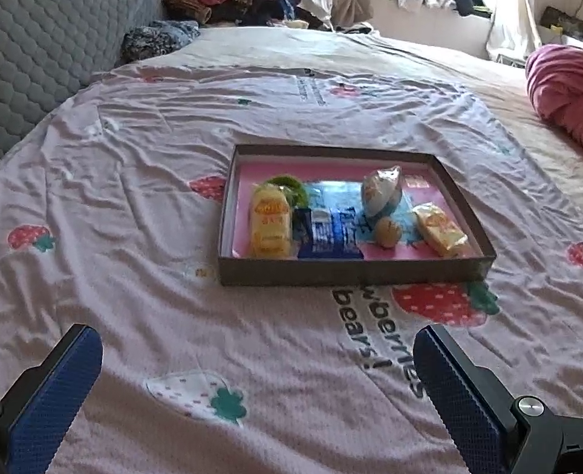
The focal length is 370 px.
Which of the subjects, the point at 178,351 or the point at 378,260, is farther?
the point at 378,260

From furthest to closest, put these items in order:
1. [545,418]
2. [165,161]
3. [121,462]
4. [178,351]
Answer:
1. [165,161]
2. [178,351]
3. [121,462]
4. [545,418]

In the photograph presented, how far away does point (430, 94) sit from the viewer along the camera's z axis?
819mm

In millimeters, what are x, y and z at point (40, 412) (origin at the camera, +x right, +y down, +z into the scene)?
(-56, 42, 65)

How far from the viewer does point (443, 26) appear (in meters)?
2.385

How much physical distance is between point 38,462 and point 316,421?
0.218 metres

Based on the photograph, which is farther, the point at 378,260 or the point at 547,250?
the point at 547,250

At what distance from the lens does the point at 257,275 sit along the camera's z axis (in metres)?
0.349

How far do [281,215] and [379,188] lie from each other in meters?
0.120

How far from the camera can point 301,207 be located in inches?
16.75

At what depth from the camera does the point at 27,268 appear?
31.7 cm

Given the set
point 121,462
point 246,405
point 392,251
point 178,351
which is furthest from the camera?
point 392,251

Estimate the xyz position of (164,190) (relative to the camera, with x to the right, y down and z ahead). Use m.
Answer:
(-0.162, -0.059, 0.458)

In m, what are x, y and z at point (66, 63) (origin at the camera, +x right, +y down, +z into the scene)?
(-0.560, -0.434, 0.741)

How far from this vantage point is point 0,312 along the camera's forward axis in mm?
275

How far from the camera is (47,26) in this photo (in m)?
0.641

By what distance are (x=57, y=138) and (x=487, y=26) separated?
3107 mm

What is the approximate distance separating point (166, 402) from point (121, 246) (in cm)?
19.4

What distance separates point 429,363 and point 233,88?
0.723m

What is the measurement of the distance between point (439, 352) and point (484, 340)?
10.24 inches

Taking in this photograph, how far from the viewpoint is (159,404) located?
9.42 inches

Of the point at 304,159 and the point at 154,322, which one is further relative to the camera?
the point at 304,159

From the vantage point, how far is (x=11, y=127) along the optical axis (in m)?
0.564
